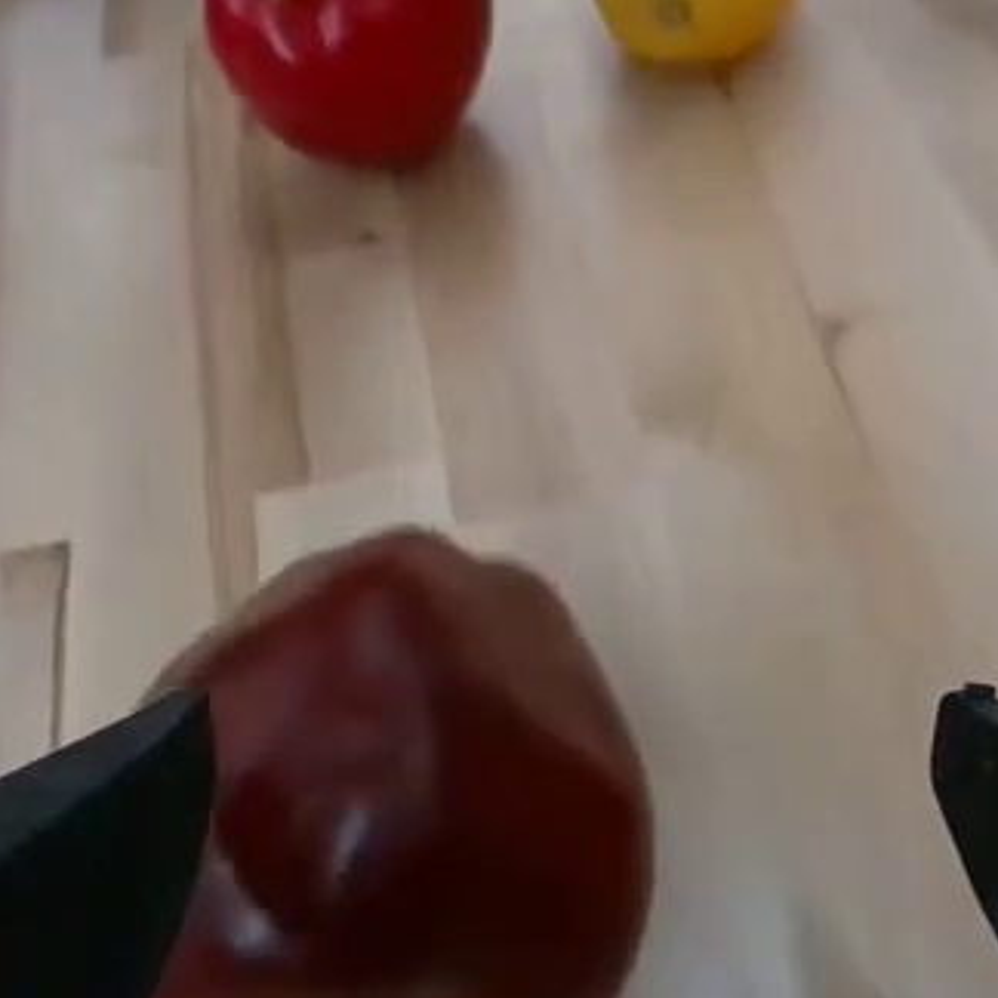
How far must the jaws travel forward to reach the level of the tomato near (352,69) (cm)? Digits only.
16.3
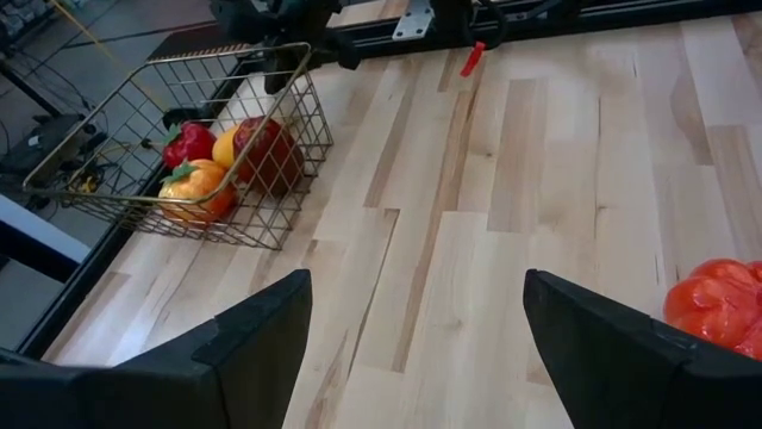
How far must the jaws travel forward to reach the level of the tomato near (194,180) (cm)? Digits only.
31.2
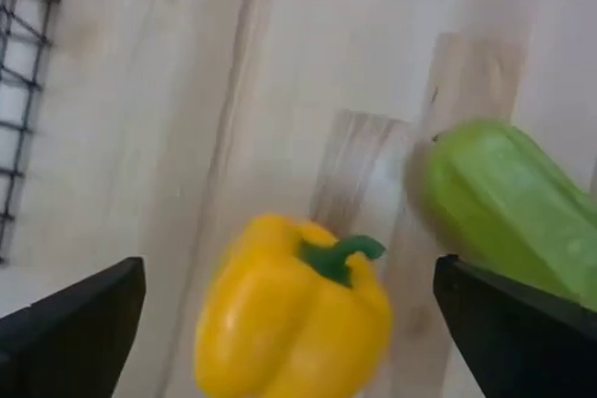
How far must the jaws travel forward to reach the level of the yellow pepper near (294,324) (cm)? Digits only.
2.0
